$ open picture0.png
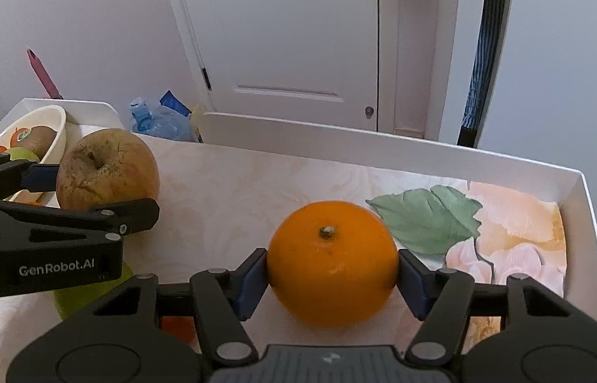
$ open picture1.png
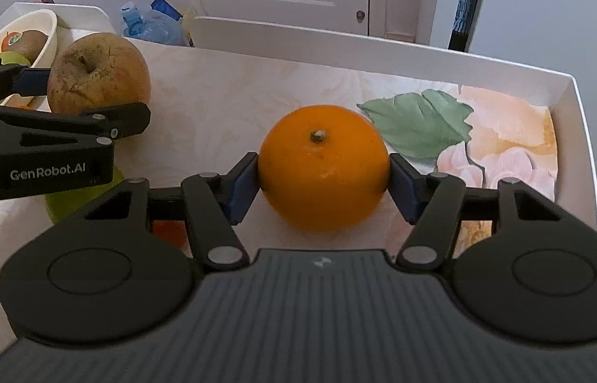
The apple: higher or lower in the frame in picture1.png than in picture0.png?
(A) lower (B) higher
(B)
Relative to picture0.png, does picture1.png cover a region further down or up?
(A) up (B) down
(B)
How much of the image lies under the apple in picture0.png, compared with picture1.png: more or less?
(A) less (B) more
(A)
